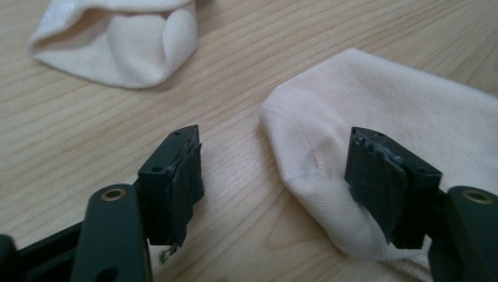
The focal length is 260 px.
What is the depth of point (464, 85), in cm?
13.6
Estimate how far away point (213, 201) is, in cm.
10.2
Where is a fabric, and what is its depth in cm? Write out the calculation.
Location: (120, 42)
Endpoints: (28, 44), (196, 44)
Size in the image = 196 - 28 = 168 px
Physical size ≈ 8.0 cm
Distance = focal length · physical size / size in the image = 260 · 8.0 / 168 = 12.4 cm
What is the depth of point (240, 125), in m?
0.118
